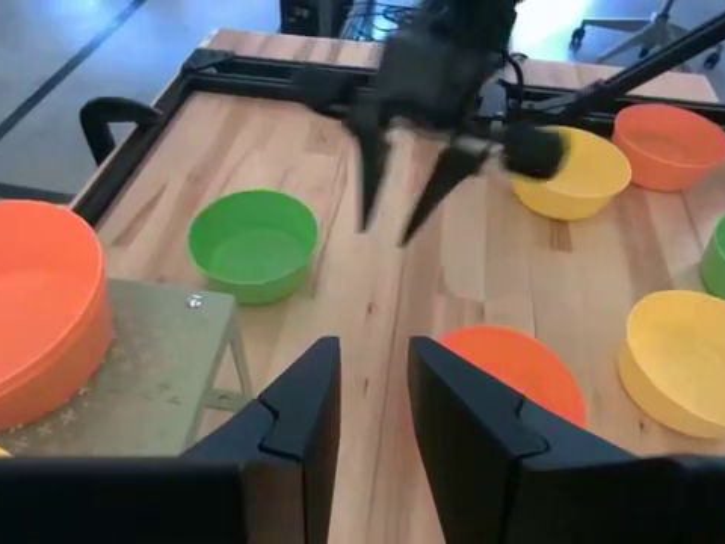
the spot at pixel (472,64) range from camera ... 29.8 cm
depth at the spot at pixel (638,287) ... 48.7 cm
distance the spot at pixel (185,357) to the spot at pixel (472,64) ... 23.9 cm
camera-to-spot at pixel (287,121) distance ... 64.7 cm
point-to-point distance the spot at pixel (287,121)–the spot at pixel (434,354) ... 60.1 cm
